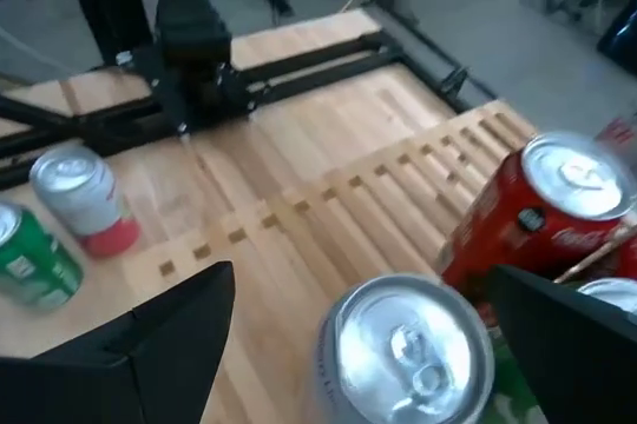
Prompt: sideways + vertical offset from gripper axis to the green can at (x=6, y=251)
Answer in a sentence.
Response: In the gripper frame, pointing the fingers straight at the green can at (x=6, y=251) calls for a shift of 27.8 cm to the left and 8.2 cm down.

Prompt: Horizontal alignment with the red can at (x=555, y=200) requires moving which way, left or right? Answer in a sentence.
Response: Relative to the end effector, the red can at (x=555, y=200) falls on the right.

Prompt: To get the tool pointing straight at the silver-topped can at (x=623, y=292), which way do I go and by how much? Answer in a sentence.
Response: Aligning the claw with the silver-topped can at (x=623, y=292) in the gripper's own frame takes 10.1 cm to the right and 2.5 cm down.

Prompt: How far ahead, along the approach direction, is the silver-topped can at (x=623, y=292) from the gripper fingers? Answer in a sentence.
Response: The along-axis distance from the fingertips to the silver-topped can at (x=623, y=292) works out to 3.0 cm.

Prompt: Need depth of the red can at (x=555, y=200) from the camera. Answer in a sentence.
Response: Looking through the camera, the red can at (x=555, y=200) is about 17.8 cm away.

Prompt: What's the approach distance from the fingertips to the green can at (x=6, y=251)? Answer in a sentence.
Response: Moving straight along its axis, the tool tip reaches the level of the green can at (x=6, y=251) after 17.9 cm.

